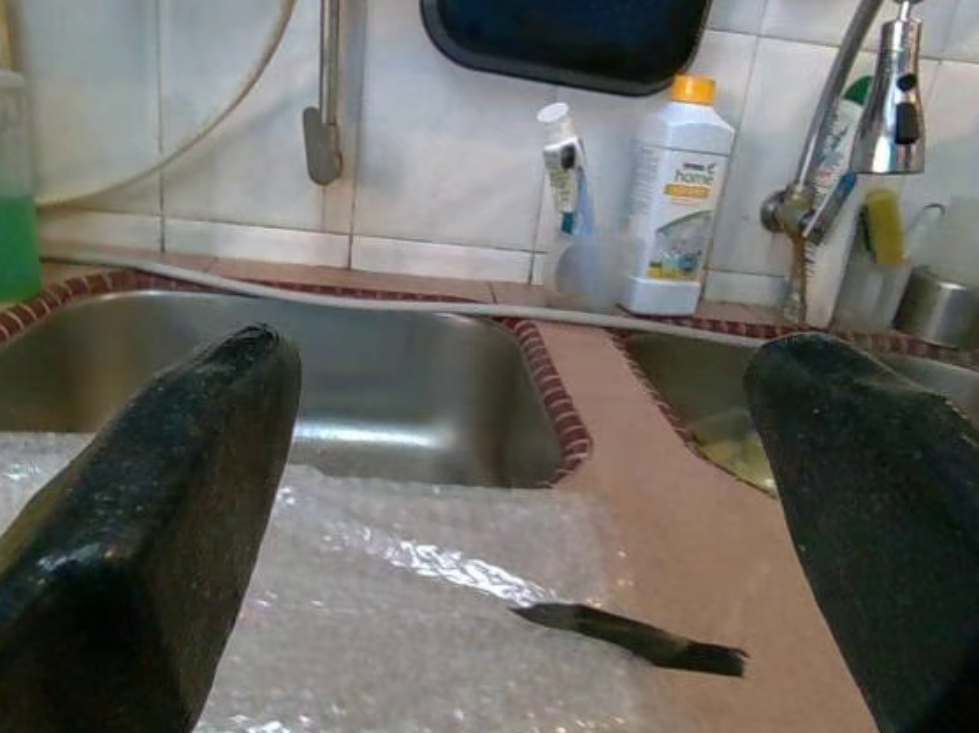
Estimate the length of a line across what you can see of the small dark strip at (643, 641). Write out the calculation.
Actual size ≈ 8.9 cm
Edges: (522, 606), (745, 671)
Apparent size = √((745 − 522)² + (671 − 606)²) = 232 px
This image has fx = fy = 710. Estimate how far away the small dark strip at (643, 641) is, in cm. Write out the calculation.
Depth = focal length × actual size / apparent size = 710 × 8.9 / 232 = 27.2 cm
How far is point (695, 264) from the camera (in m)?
0.674
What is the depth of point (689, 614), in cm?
29.3
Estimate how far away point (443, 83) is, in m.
0.681
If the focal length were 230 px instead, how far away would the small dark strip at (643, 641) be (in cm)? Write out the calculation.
Depth = focal length × actual size / apparent size = 230 × 8.9 / 232 = 8.8 cm
